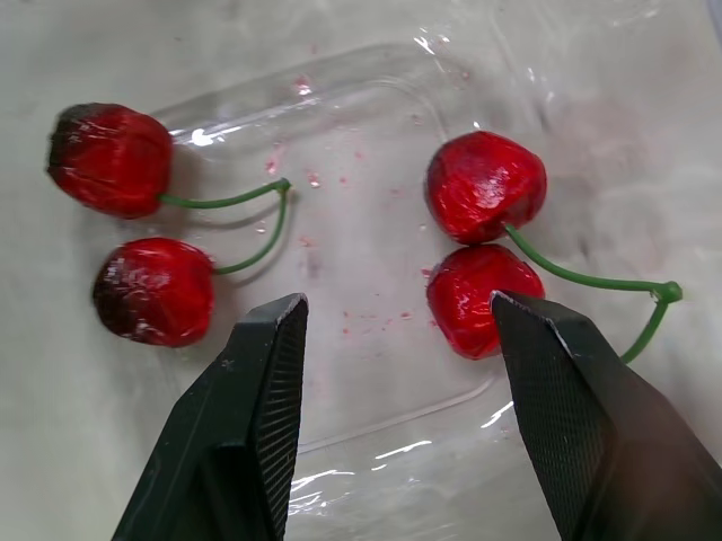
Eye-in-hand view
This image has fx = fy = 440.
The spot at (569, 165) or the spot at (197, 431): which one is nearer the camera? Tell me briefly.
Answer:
The spot at (197, 431), it seems.
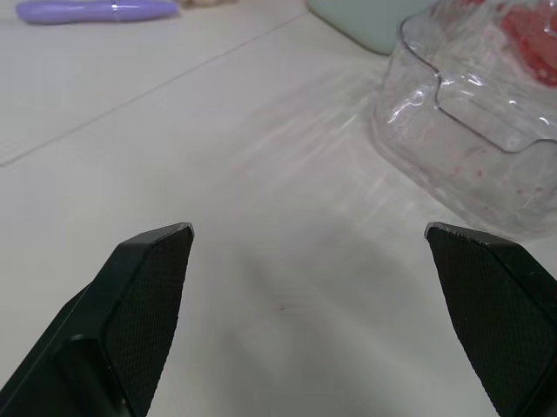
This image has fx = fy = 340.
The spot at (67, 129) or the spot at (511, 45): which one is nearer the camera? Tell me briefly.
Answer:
The spot at (67, 129), it seems.
